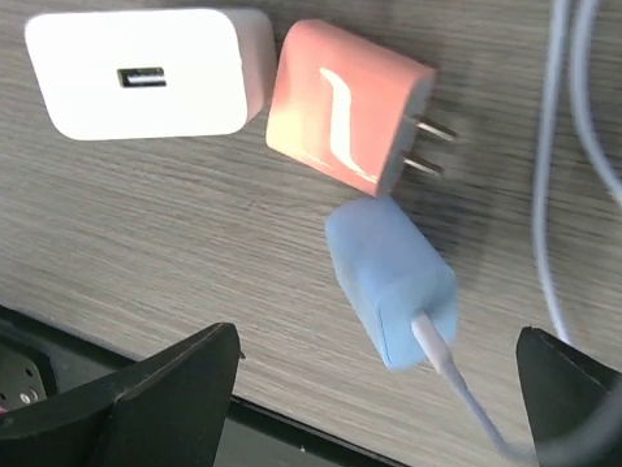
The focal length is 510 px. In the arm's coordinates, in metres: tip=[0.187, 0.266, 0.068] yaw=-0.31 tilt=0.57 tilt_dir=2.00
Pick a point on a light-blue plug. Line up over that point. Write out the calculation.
Light-blue plug: at (394, 282)
Spot straight below the gripper: (386, 325)
Offset right in the image ≈ 0.001 m
Offset up in the image ≈ 0.014 m
Image right, in the arm's axes = (cos(yaw), sin(yaw)) = (cos(-0.31), sin(-0.31)) = (0.952, -0.305)
Image up, in the arm's axes = (-sin(yaw), cos(yaw)) = (0.305, 0.952)
Move = offset right × image right + offset up × image up = 0.001 × (0.952, -0.305) + 0.014 × (0.305, 0.952) = (0.005, 0.013) m
Target = tip + move = (0.187, 0.266) + (0.005, 0.013) = (0.192, 0.279) m
Distance to move = √(0.005² + 0.013²) = 0.014 m
Lined up before the move (within 0.02 m)? 0.014 < 0.02, so yes
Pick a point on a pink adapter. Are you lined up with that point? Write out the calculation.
Pink adapter: at (350, 103)
Spot straight below the gripper: (386, 325)
Offset right in the image ≈ -0.020 m
Offset up in the image ≈ 0.062 m
Image right, in the arm's axes = (cos(yaw), sin(yaw)) = (cos(-0.31), sin(-0.31)) = (0.952, -0.305)
Image up, in the arm's axes = (-sin(yaw), cos(yaw)) = (0.305, 0.952)
Move = offset right × image right + offset up × image up = -0.020 × (0.952, -0.305) + 0.062 × (0.305, 0.952) = (0.000, 0.065) m
Target = tip + move = (0.187, 0.266) + (0.000, 0.065) = (0.187, 0.331) m
Distance to move = √(0.000² + 0.065²) = 0.065 m
Lined up (within 0.02 m)? 0.065 ≥ 0.02, so no
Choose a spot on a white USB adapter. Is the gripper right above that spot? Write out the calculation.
White USB adapter: at (150, 73)
Spot straight below the gripper: (386, 325)
Offset right in the image ≈ -0.062 m
Offset up in the image ≈ 0.072 m
Image right, in the arm's axes = (cos(yaw), sin(yaw)) = (cos(-0.31), sin(-0.31)) = (0.952, -0.305)
Image up, in the arm's axes = (-sin(yaw), cos(yaw)) = (0.305, 0.952)
Move = offset right × image right + offset up × image up = -0.062 × (0.952, -0.305) + 0.072 × (0.305, 0.952) = (-0.037, 0.087) m
Target = tip + move = (0.187, 0.266) + (-0.037, 0.087) = (0.150, 0.353) m
Distance to move = √((-0.037)² + 0.087²) = 0.095 m
Lined up (within 0.02 m)? 0.095 ≥ 0.02, so no
